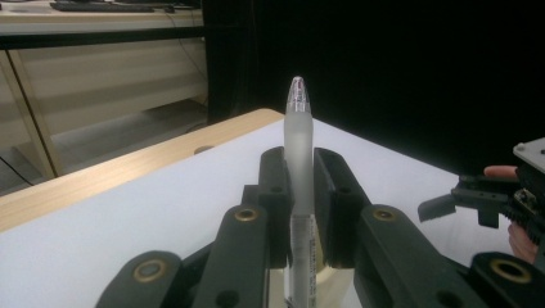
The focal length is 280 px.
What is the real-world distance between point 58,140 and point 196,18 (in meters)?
1.072

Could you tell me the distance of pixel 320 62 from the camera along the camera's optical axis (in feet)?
3.599

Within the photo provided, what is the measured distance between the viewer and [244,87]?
4.809 feet

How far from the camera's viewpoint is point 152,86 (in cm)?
156.2

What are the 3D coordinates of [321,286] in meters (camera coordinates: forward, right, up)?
(0.166, 0.030, -0.080)

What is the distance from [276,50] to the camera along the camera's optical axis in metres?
1.239

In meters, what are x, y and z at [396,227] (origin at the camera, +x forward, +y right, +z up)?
(0.064, 0.029, -0.017)

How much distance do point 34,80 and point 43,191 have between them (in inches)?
42.02

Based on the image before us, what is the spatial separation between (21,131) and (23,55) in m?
0.311

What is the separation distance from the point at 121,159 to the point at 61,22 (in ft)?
3.277

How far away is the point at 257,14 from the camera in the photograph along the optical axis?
1.254 metres

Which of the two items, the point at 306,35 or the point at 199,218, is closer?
the point at 199,218

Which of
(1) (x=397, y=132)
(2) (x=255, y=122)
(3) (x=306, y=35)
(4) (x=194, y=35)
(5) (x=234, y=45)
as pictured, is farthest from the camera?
(5) (x=234, y=45)

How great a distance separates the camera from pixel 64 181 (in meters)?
0.404

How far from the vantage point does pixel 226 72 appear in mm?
1522

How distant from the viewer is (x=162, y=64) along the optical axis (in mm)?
1562

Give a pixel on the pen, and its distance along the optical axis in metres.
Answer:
(298,137), 0.091 metres

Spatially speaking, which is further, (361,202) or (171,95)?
(171,95)
